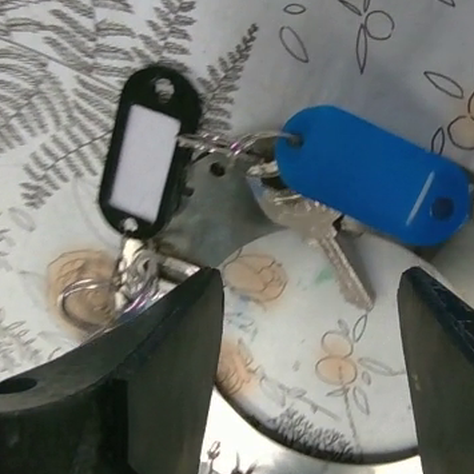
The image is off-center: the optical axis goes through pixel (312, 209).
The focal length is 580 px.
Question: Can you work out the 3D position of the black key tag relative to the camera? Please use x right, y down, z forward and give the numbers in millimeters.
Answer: (-40, -28, 150)

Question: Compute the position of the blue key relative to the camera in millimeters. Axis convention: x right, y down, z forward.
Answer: (9, -10, 134)

